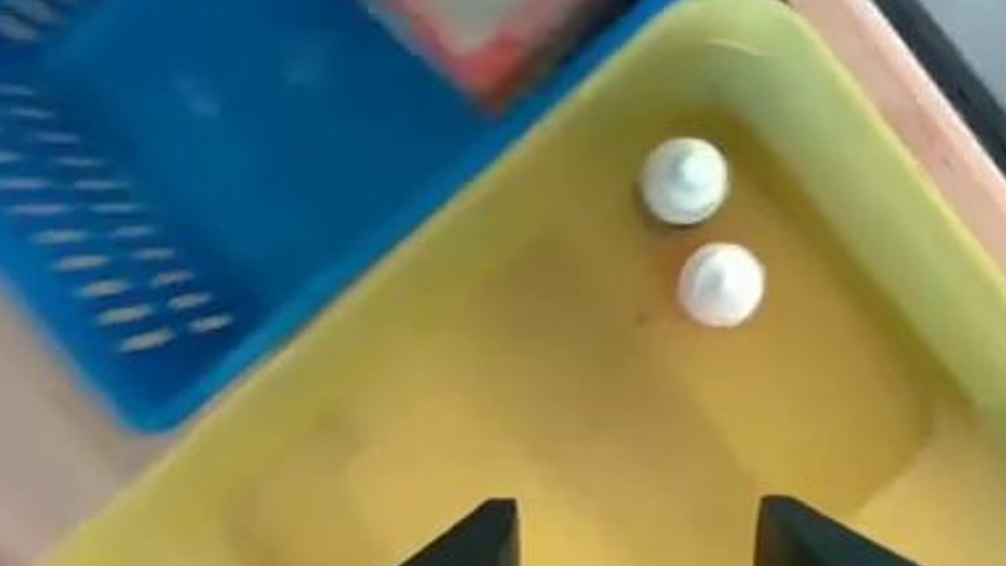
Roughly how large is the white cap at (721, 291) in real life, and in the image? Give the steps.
Actual size ≈ 1.7 cm
Edge pixels: (721, 243), (721, 325)
Size in the image = 325 − 243 = 82 px
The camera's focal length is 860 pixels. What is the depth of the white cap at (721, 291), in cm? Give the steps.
Distance = focal length × actual size ÷ size in the image = 860 × 1.7 ÷ 82 = 17.8 cm
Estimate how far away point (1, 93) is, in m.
0.19
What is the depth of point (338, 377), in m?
0.21
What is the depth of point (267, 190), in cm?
21.8
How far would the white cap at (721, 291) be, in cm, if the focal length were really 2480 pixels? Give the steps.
Distance = focal length × actual size ÷ size in the image = 2480 × 1.7 ÷ 82 = 51.4 cm
